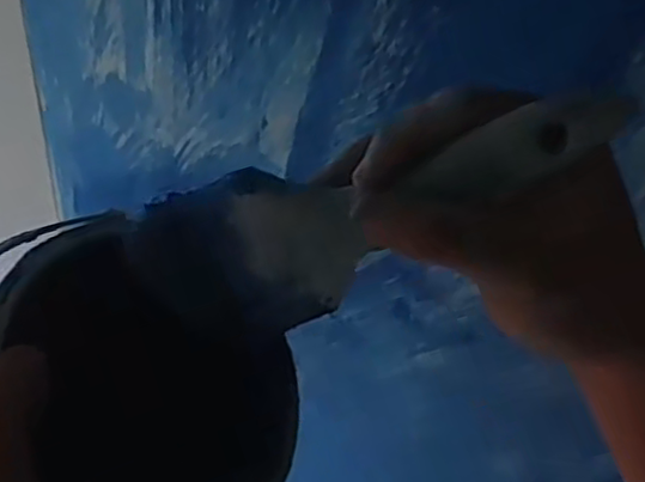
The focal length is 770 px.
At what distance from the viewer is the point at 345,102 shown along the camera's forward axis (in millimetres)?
496

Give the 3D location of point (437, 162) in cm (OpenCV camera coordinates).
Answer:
(3.9, -2.7, 26.0)

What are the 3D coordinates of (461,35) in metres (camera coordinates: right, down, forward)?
(0.077, -0.115, 0.429)

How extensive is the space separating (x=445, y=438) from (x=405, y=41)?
331 mm

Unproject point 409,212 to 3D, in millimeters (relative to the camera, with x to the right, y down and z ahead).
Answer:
(30, -10, 263)

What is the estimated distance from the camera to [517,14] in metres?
0.407

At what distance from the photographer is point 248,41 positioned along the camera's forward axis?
0.505 m

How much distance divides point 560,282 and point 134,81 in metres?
0.409

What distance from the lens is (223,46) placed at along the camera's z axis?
1.703 feet

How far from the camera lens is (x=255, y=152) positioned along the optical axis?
1.834ft

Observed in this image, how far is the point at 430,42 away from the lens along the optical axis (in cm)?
44.1

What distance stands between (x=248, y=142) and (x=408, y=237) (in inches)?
12.27

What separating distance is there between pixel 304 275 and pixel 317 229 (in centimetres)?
2.3

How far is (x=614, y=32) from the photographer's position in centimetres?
38.5

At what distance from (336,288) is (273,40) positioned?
9.79 inches

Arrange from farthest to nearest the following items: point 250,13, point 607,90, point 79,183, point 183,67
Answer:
point 79,183
point 183,67
point 250,13
point 607,90

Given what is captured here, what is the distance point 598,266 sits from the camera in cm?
27.5

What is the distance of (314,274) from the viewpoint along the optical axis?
0.295m

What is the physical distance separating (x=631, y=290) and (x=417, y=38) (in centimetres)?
21.9

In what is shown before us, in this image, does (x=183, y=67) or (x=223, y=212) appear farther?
(x=183, y=67)

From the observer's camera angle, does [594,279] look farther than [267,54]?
No

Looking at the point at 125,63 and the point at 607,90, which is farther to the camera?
the point at 125,63

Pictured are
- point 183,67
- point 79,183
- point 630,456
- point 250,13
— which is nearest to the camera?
point 630,456
